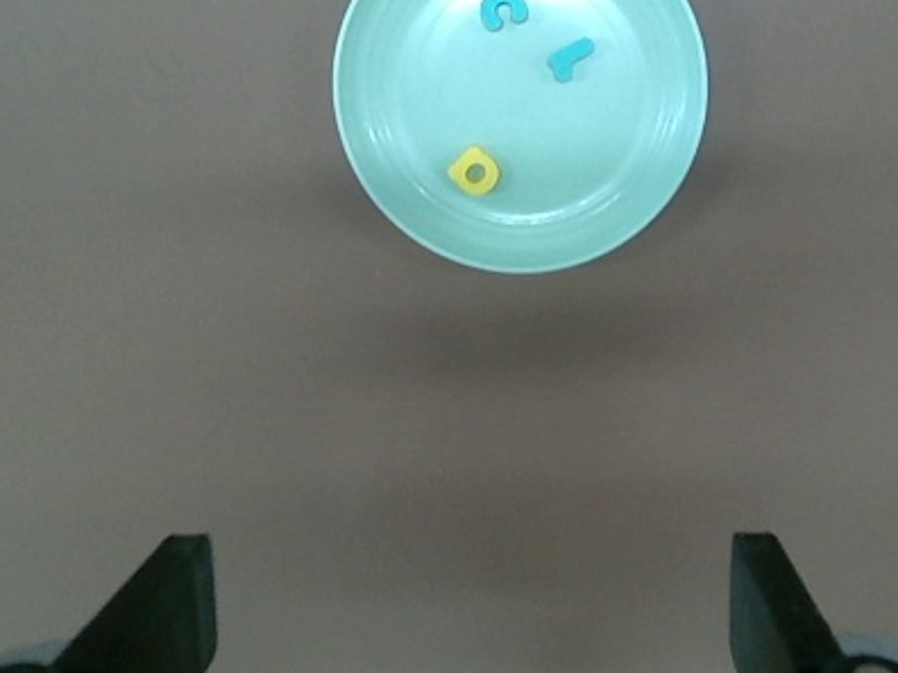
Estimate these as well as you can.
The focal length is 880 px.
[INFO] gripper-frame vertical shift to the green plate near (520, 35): up 13 centimeters
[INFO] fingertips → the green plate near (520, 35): 35 centimeters
